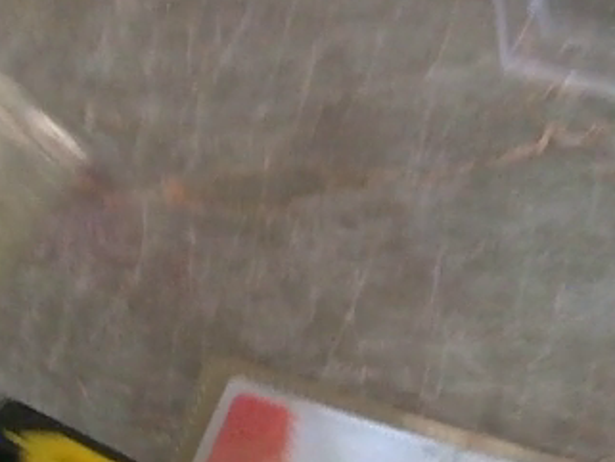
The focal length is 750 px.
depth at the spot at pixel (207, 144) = 26.2 centimeters
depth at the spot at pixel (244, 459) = 19.8 centimeters
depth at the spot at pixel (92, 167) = 27.9 centimeters
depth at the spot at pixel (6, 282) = 26.9 centimeters
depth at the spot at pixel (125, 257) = 25.2 centimeters
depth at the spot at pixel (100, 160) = 27.9 centimeters
